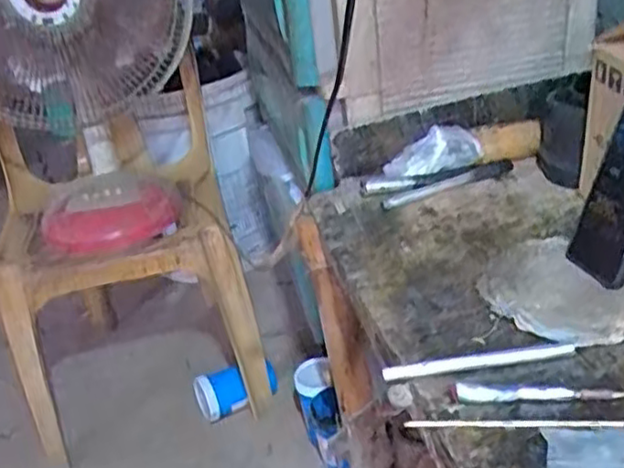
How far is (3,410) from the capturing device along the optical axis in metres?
1.464

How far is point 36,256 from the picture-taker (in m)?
1.103

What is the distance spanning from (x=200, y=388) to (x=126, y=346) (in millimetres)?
406

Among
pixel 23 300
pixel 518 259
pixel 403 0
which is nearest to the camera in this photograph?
pixel 518 259

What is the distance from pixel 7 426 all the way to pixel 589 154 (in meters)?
1.194

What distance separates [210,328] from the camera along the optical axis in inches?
65.44

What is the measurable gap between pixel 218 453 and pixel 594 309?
868 mm

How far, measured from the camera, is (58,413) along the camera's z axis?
1.257 metres

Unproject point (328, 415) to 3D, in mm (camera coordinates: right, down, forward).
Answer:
(26, 299, 1135)

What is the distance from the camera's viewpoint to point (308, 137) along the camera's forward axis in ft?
3.117

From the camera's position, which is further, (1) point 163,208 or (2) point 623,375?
(1) point 163,208

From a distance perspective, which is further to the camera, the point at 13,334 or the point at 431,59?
the point at 13,334

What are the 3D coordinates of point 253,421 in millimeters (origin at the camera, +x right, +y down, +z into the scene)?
(-110, 357, 1320)

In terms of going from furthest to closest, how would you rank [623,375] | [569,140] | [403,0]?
[403,0], [569,140], [623,375]

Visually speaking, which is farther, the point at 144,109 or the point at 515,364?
the point at 144,109

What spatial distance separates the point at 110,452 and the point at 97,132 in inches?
22.54

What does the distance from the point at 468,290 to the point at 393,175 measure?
26.1cm

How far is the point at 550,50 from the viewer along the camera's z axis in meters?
0.947

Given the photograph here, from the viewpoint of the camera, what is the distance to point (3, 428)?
1389 mm

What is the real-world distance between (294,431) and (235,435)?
125 mm

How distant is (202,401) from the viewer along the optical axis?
4.237 feet

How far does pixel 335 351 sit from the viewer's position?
979 millimetres

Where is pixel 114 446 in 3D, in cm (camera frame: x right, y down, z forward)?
(-36.1, 39.0, 128.9)
